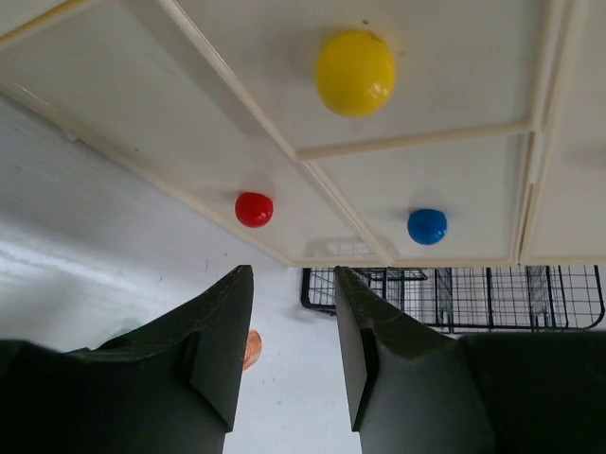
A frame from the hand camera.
Printing this photo line by line beginning at the top, would the yellow knob at (356, 65) start printing later than the blue knob at (428, 224)?
=> no
A list of the two items meant to run from right to left was accidentally written left to right. Which item heads that mistaken list, the blue knob at (428, 224) or the red knob at (253, 207)?
=> the red knob
If y increases upward from the bottom of the image, is the y of the blue knob at (428, 224) minus the y of the yellow knob at (356, 65) positive or negative?
=> negative
Is it true that the red knob at (253, 207) is closer to the camera than the yellow knob at (356, 65)?
=> no
A bar sliding in from the right side of the image would reach which one last, the red knob at (253, 207) or the blue knob at (428, 224)?
=> the red knob
